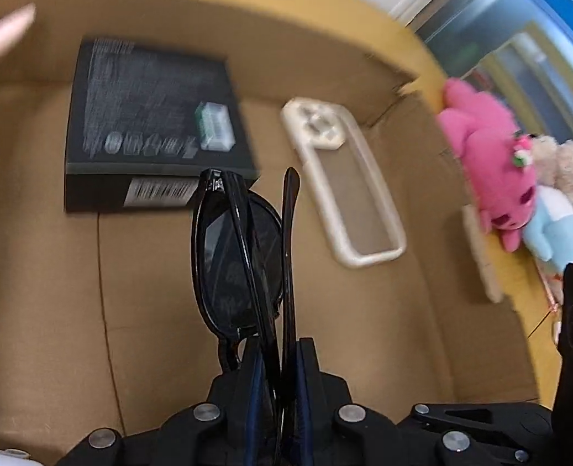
Q: Quick one: depth of the open cardboard box at (x=19, y=228)? (Unit: cm)
A: 13.7 cm, roughly.
Q: What's the z-distance of the black carton at (x=156, y=121) from the camera? (Unit: cm)
A: Roughly 15.8 cm from the viewpoint.
Q: When you look at this picture and think about how far things are from the camera, which would you say is nearer, the pink plush at (x=494, y=156) or the yellow table at (x=437, y=67)?
A: The pink plush, it seems.
Q: i need the depth for point (x=345, y=200)
(Unit: cm)
A: Close to 25.9 cm.
Q: How far into the scene is point (x=363, y=250), counting from the camera? (Unit: cm)
A: Around 24.8 cm.
Q: Nearer to camera: point (x=349, y=366), or the blue-and-white plush at (x=565, y=232)?
A: That's point (x=349, y=366).
